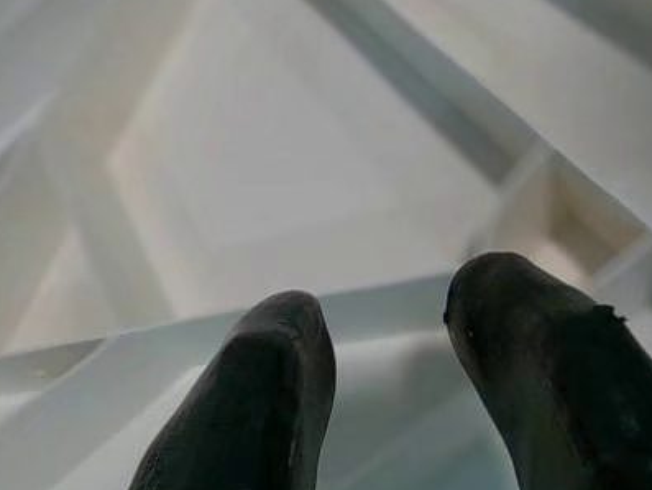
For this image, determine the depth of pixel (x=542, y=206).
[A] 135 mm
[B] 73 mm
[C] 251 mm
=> A
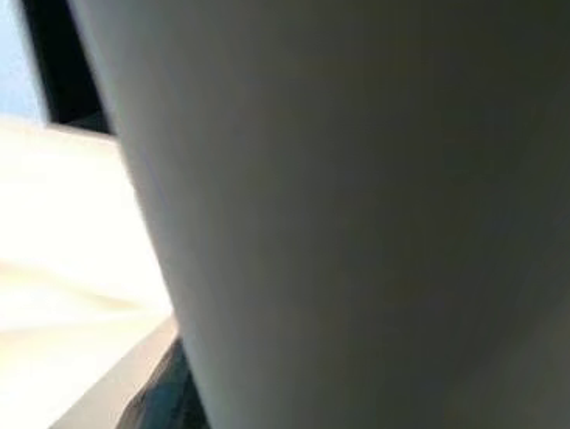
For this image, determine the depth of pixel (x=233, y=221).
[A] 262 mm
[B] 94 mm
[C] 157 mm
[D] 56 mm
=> D
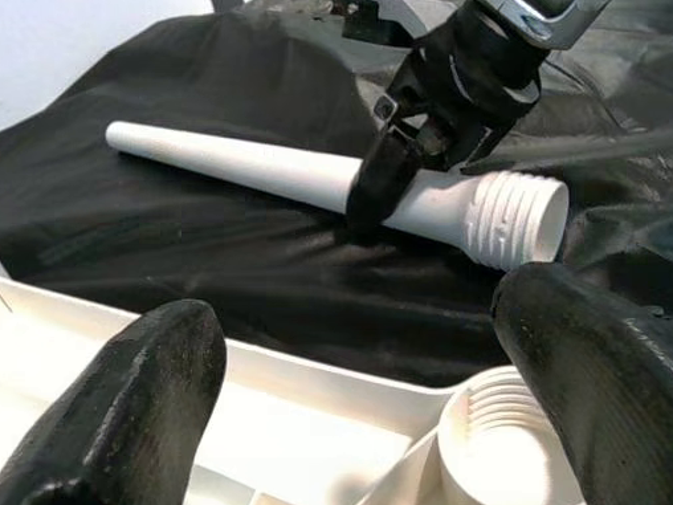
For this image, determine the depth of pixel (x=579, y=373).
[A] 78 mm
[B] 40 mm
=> A
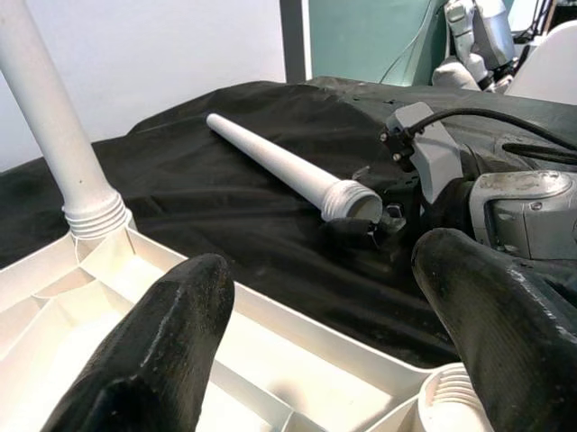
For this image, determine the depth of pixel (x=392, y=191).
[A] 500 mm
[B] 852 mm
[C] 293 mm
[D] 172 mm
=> C
